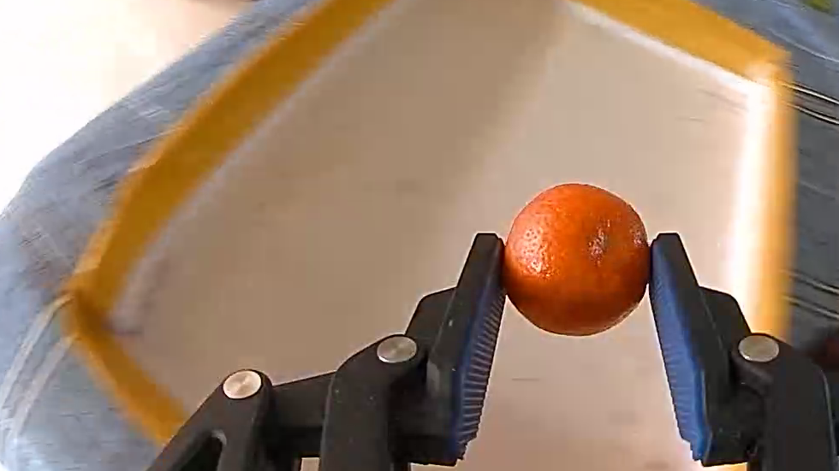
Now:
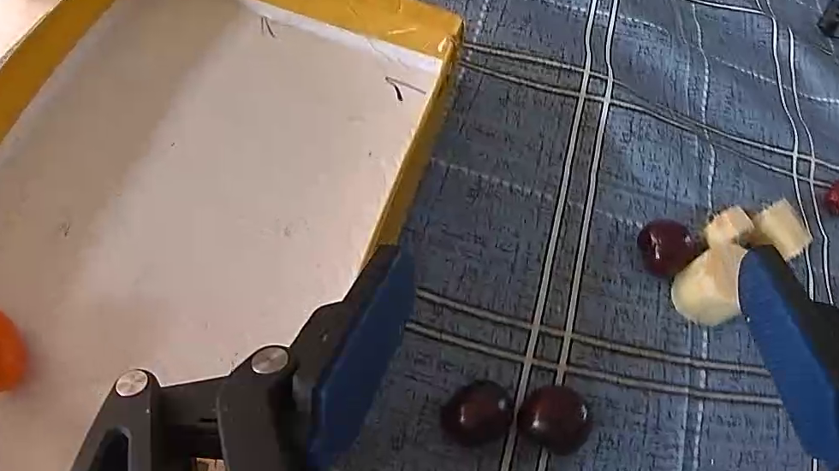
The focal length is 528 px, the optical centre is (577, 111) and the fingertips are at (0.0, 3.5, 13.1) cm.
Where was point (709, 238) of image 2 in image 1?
out of view
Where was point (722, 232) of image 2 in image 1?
out of view
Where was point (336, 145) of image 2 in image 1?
[678, 140]
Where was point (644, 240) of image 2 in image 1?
out of view
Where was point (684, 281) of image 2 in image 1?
out of view
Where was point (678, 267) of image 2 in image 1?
out of view
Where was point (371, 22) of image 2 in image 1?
[691, 39]
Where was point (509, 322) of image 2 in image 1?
[830, 290]
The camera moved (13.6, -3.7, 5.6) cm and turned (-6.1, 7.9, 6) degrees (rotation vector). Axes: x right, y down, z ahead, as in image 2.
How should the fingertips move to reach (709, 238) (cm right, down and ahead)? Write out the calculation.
In image 1: out of view, so can't triangulate
Depth: about 26.0 cm
Right of the camera: about 6.8 cm
Down from the camera: about 6.6 cm
From the fingertips = (right, down, depth) - fingertips = (6.8, 6.6, 26.0) - (0.0, 3.5, 13.1) = (6.8, 3.1, 12.9) cm
Is that point where the fingertips would close? no
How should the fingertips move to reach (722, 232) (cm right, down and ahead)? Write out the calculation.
In image 1: out of view, so can't triangulate
Depth: about 25.7 cm
Right of the camera: about 7.4 cm
Down from the camera: about 6.2 cm
From the fingertips = (right, down, depth) - fingertips = (7.4, 6.2, 25.7) - (0.0, 3.5, 13.1) = (7.4, 2.7, 12.6) cm
Is that point where the fingertips would close? no
